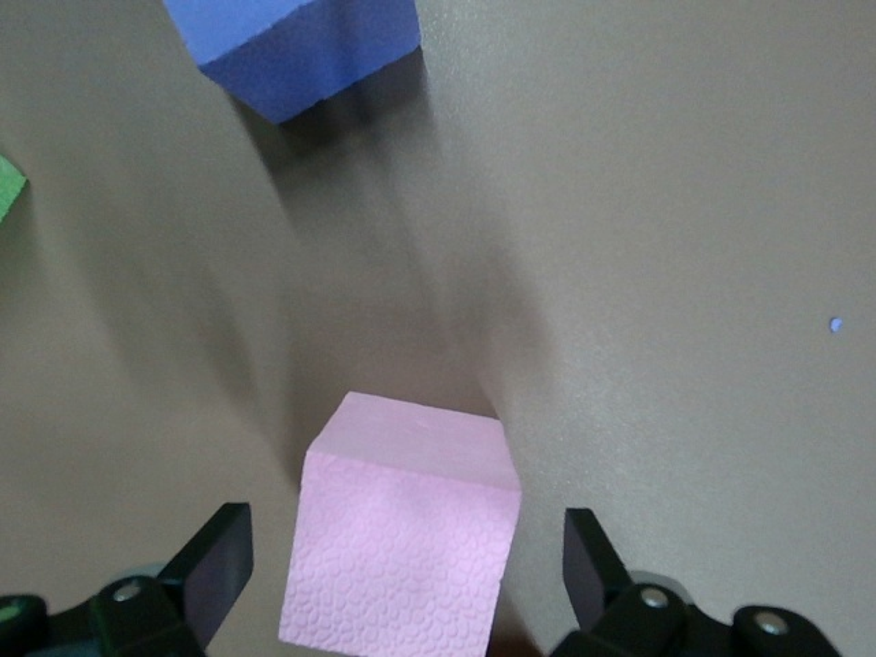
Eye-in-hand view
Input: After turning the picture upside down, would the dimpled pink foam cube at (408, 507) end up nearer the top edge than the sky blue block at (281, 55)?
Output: yes
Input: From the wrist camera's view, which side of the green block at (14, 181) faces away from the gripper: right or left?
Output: left
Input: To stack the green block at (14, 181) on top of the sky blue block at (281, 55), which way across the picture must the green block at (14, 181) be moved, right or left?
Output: right
